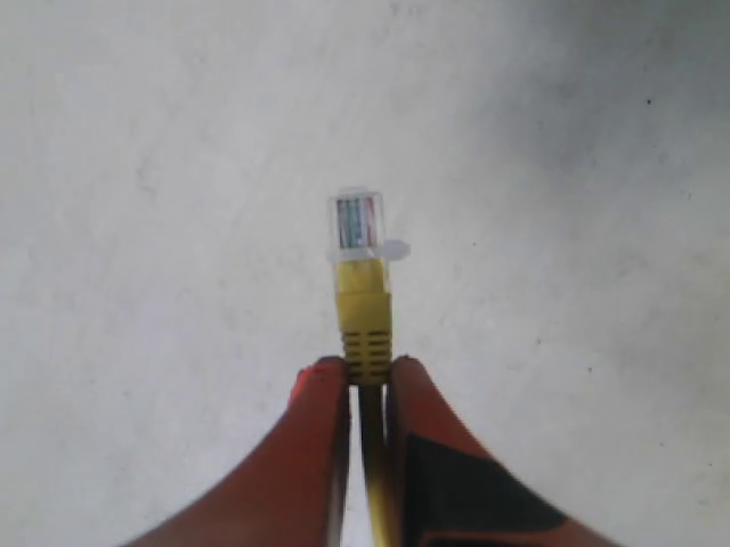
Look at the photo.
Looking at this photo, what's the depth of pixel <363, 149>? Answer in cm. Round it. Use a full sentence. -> Pixel <363, 149> appears at a camera distance of 20 centimeters.
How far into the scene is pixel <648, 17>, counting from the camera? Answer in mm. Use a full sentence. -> Pixel <648, 17> sits 174 millimeters from the camera.
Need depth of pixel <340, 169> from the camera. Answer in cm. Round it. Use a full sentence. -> The distance between the lens and pixel <340, 169> is 20 centimeters.
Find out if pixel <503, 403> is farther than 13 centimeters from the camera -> yes
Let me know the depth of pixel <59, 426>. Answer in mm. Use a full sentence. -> From the lens, pixel <59, 426> is about 230 millimeters away.
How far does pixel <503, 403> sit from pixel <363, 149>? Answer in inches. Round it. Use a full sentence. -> distance from pixel <363, 149> to pixel <503, 403> is roughly 4 inches
